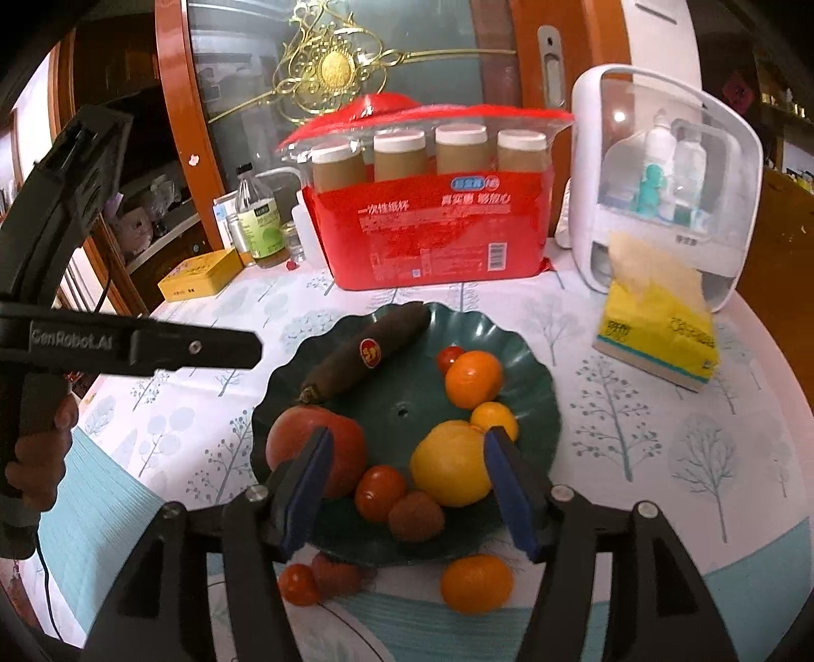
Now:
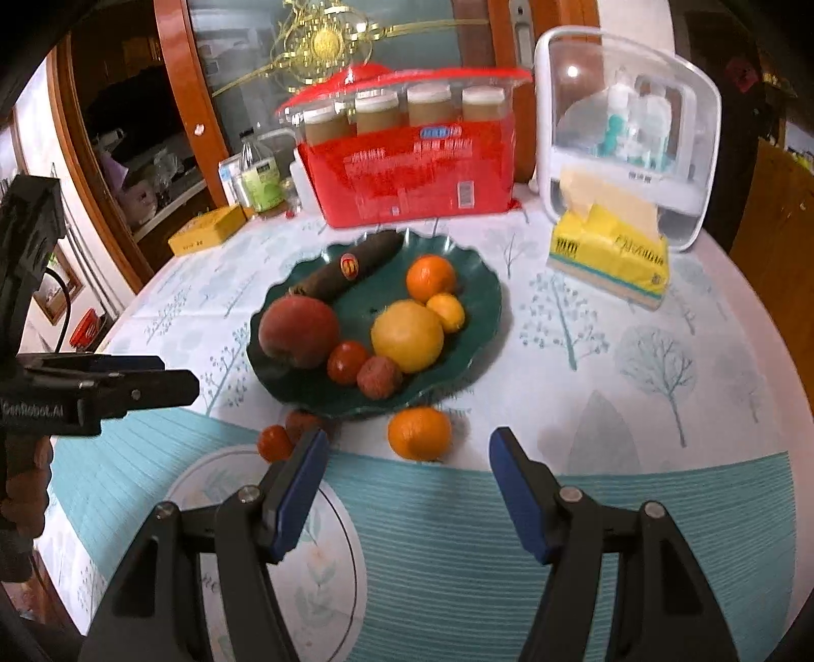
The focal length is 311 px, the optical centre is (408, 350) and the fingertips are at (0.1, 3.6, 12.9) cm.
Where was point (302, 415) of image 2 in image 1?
[333, 567]
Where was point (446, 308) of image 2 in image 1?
[495, 420]
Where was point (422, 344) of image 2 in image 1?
[471, 476]
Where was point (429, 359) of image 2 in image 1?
[478, 493]
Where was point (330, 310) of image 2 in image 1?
[355, 425]
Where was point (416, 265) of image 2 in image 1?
[458, 363]
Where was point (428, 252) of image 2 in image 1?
[462, 334]
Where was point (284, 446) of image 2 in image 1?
[312, 593]
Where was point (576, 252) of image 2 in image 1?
[627, 335]
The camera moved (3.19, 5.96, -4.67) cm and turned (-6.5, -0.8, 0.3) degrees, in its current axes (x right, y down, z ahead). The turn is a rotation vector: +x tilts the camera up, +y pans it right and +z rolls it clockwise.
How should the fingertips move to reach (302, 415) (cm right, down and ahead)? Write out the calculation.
Same point in image 1: (333, 567)
Lens distortion: too large to triangulate
Estimated depth ≈ 20.2 cm
Right of the camera ≈ -7.2 cm
Down from the camera ≈ 4.5 cm
Offset = (right, down, depth) - fingertips = (-7.2, 4.5, 20.2) - (0.1, 3.6, 12.9) = (-7.3, 0.9, 7.3) cm
Would the fingertips close on that exact spot? no
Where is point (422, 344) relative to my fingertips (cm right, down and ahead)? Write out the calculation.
Same point in image 1: (471, 476)
Lens distortion: too large to triangulate
Estimated depth ≈ 21.4 cm
Right of the camera = (x - centre x) × depth / focal length = (422 - 408) × 21.4 / 311 = 1.0 cm
Down from the camera = (y - centre y) × depth / focal length = (344 - 350) × 21.4 / 311 = -0.4 cm
Offset = (right, down, depth) - fingertips = (1.0, -0.4, 21.4) - (0.1, 3.6, 12.9) = (0.9, -4.0, 8.5) cm
Would the fingertips close on that exact spot? no
